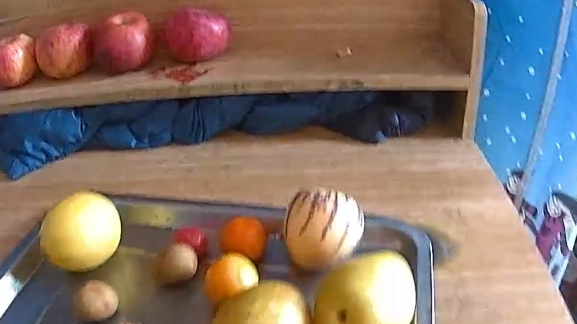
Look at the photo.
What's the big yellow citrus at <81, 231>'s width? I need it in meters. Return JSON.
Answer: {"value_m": 0.063}
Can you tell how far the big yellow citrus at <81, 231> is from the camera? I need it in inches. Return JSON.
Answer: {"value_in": 13.0}
